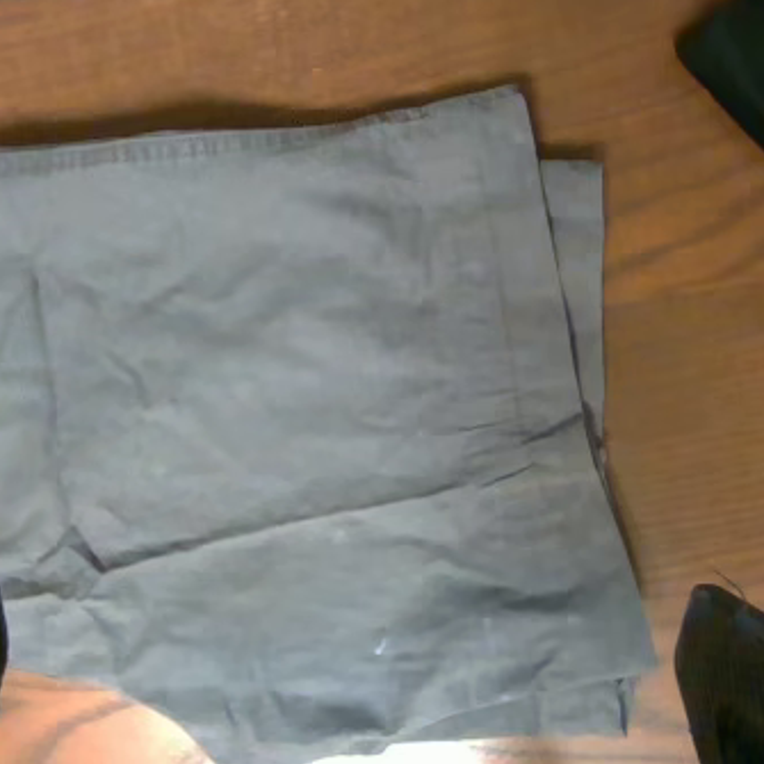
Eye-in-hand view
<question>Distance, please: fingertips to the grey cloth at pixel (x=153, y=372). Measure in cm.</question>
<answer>31.5 cm</answer>
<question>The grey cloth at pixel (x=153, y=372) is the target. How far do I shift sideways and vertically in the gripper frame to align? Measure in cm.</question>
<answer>10.2 cm to the left / 9.3 cm down</answer>
